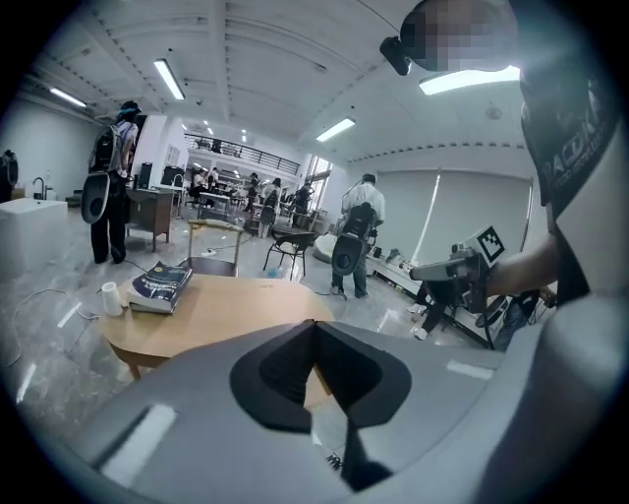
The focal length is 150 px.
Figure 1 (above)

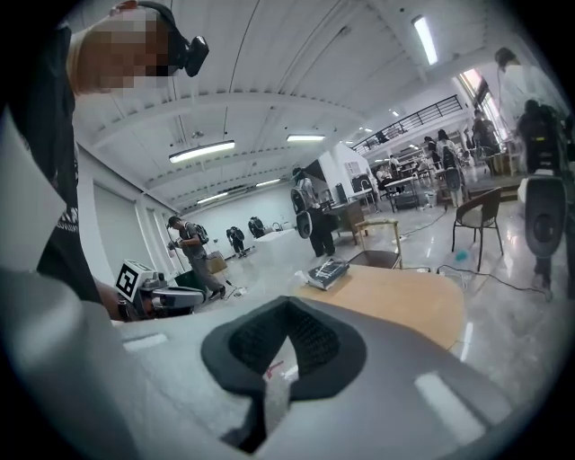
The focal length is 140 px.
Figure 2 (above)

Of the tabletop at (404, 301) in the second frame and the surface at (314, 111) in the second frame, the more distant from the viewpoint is the surface at (314, 111) in the second frame.
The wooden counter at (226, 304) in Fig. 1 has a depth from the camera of 0.56 meters.
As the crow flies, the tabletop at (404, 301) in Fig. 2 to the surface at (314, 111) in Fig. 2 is 3.53 meters.
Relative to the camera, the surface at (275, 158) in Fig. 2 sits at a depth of 4.29 meters.
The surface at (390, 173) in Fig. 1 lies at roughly 3.34 meters from the camera.
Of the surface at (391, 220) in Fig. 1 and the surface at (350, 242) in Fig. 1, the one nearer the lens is the surface at (350, 242) in Fig. 1.
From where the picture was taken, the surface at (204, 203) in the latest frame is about 4.55 meters away.
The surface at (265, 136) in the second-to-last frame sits 3.26 meters from the camera.
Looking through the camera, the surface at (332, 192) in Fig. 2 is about 5.01 meters away.
